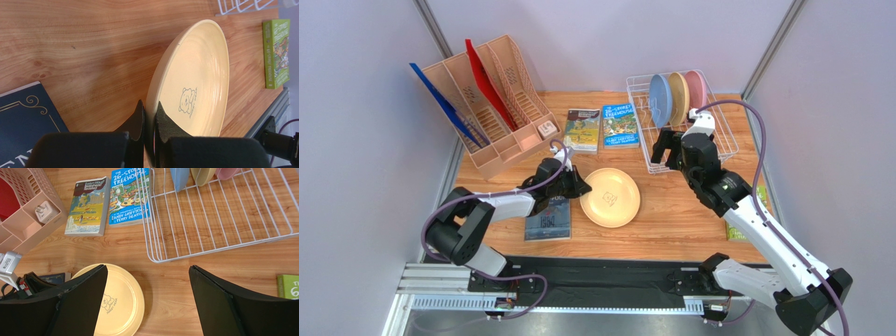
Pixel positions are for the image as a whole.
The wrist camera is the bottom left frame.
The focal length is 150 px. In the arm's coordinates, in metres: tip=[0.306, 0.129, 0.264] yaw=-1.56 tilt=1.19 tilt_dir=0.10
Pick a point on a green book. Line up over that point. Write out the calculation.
Green book: pixel (288, 287)
Going straight down, the gripper lands at: (169, 286)
Error right in the image ~ 0.243 m
Error up in the image ~ -0.007 m
Image right, in the arm's axes = (cos(yaw), sin(yaw)) = (cos(-1.56), sin(-1.56)) = (0.011, -1.000)
Image up, in the arm's axes = (-sin(yaw), cos(yaw)) = (1.000, 0.011)
Move = error right * image right + error up * image up = 0.243 * (0.011, -1.000) + (-0.007) * (1.000, 0.011) = (-0.004, -0.243) m
Goal = tip + move = (0.306, 0.129) + (-0.004, -0.243) = (0.302, -0.114) m
Length of the move = sqrt((-0.004)**2 + (-0.243)**2) = 0.243 m
Lined up to begin with (within 0.02 m)? 0.243 >= 0.02, so no
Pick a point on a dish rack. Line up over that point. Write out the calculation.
Dish rack: pixel (217, 213)
Going straight down, the gripper lands at: (169, 286)
Error right in the image ~ 0.136 m
Error up in the image ~ 0.189 m
Image right, in the arm's axes = (cos(yaw), sin(yaw)) = (cos(-1.56), sin(-1.56)) = (0.011, -1.000)
Image up, in the arm's axes = (-sin(yaw), cos(yaw)) = (1.000, 0.011)
Move = error right * image right + error up * image up = 0.136 * (0.011, -1.000) + 0.189 * (1.000, 0.011) = (0.190, -0.134) m
Goal = tip + move = (0.306, 0.129) + (0.190, -0.134) = (0.496, -0.005) m
Length of the move = sqrt(0.190**2 + (-0.134)**2) = 0.232 m
Lined up to begin with (within 0.02 m)? 0.232 >= 0.02, so no
